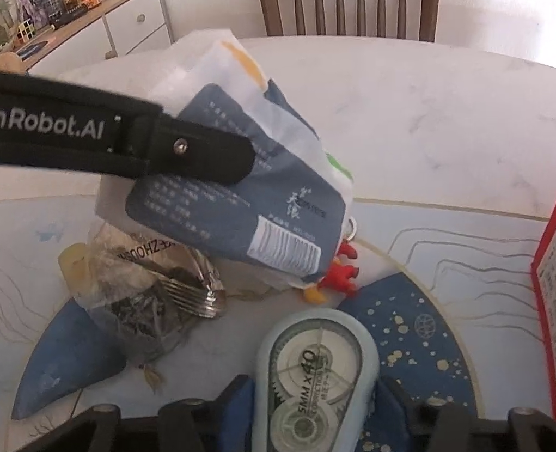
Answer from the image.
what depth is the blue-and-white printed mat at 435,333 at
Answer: 17 cm.
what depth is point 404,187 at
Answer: 24 cm.
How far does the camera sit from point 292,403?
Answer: 13 cm.
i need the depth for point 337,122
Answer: 29 cm.
